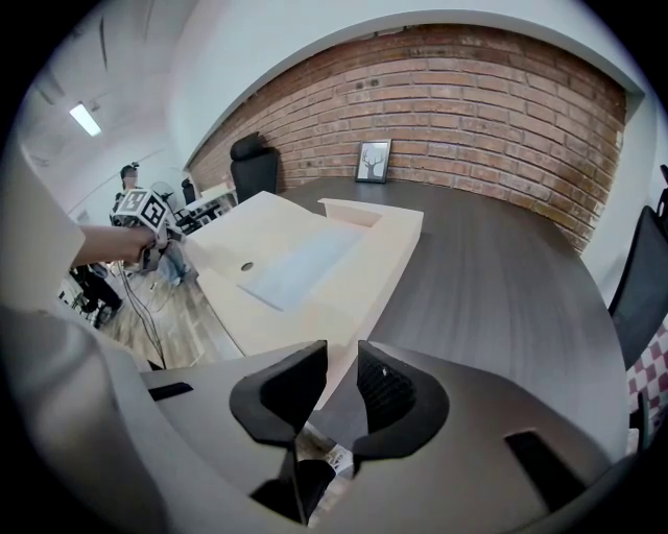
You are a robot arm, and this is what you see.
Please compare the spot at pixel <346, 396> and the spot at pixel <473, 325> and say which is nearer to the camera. The spot at pixel <346, 396>
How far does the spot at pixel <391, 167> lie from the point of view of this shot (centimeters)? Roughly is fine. 63 cm
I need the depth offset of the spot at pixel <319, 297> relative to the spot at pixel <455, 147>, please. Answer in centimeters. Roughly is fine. -29 cm
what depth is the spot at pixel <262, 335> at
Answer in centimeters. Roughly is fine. 12 cm
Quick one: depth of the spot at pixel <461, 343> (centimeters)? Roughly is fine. 13 cm
